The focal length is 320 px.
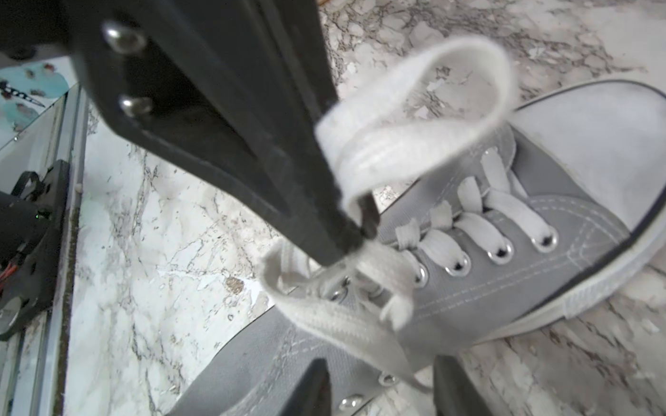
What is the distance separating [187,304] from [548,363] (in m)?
0.228

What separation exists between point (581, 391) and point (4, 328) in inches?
16.95

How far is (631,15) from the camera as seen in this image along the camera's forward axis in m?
0.167

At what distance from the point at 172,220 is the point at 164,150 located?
0.787 ft

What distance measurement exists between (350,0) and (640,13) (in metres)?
0.241

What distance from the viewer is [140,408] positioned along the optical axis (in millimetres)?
227

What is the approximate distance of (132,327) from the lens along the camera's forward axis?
0.265 metres

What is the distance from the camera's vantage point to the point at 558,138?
118 mm

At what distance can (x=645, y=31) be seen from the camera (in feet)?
0.521

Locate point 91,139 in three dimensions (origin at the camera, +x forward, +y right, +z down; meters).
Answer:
(0.462, -0.311, -0.085)

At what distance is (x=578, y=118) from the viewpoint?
0.117 metres

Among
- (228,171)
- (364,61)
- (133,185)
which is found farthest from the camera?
(133,185)

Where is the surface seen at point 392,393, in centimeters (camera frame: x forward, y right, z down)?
(15.3, 2.9, 8.3)

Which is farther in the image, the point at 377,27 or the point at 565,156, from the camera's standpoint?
the point at 377,27

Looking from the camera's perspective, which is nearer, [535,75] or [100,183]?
[535,75]

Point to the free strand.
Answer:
(341, 325)

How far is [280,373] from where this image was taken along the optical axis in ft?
0.392

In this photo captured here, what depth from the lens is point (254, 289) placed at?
22.1 cm
